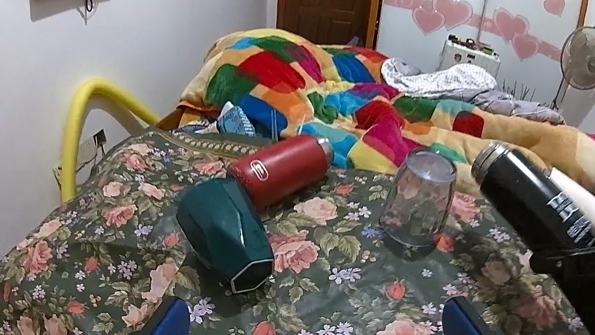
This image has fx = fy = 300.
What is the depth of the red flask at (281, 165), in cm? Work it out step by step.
Real size ~ 6.2 cm
Opposite edges: (270, 144), (296, 192)
Apparent size = sqrt((296 - 270)**2 + (192 - 144)**2) = 55 px
Distance = focal length * real size / apparent size = 300 * 6.2 / 55 = 33.8 cm
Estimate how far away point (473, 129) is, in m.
0.713
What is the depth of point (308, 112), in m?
0.692
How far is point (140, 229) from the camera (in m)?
0.343
